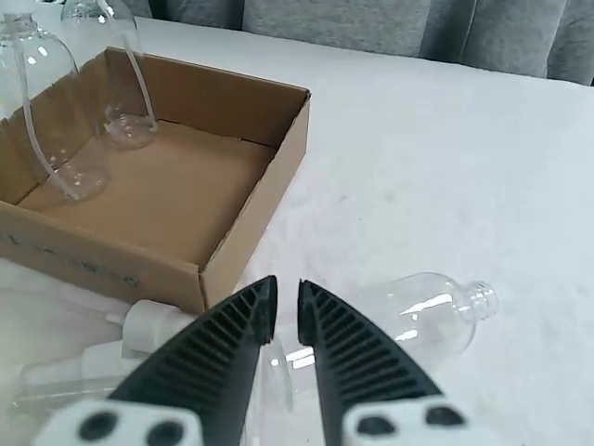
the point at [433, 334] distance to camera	22.2 centimetres
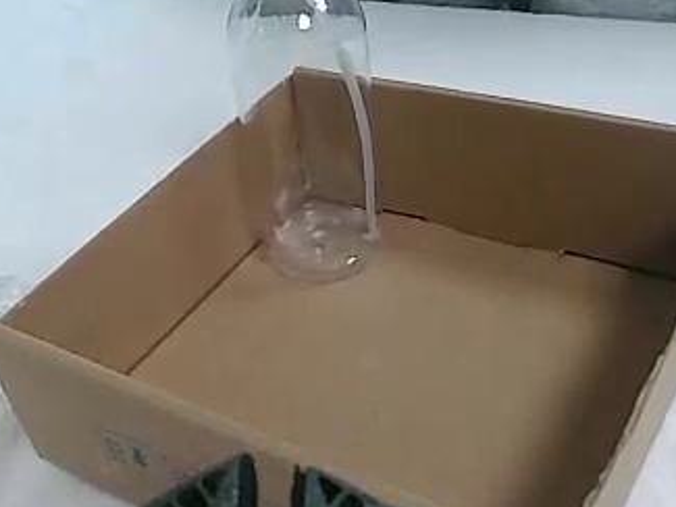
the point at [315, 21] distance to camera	28.3 centimetres
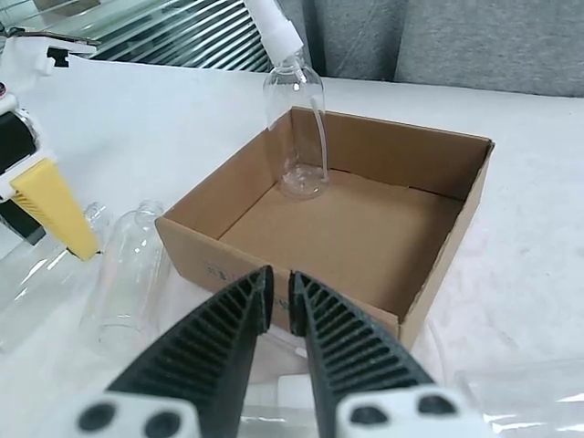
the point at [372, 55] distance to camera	46.9 centimetres
